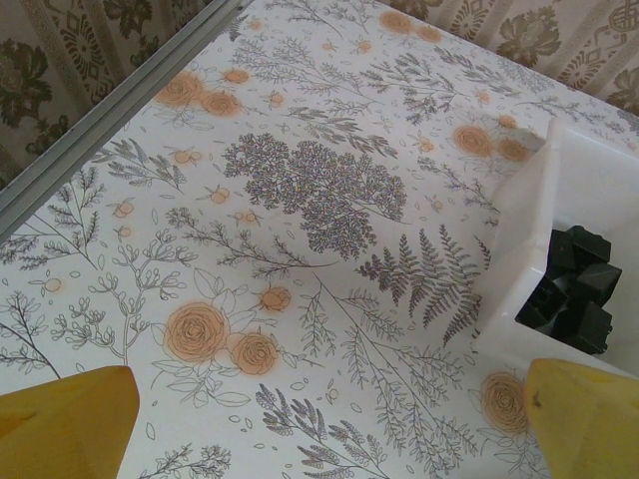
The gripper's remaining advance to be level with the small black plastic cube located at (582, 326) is 6in.
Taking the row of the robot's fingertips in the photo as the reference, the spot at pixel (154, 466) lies below it.
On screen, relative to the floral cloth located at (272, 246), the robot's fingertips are lower.
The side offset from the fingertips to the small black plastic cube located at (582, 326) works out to 7in right.
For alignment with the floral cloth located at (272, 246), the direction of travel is left.
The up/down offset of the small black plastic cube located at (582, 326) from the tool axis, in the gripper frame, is 4in down.
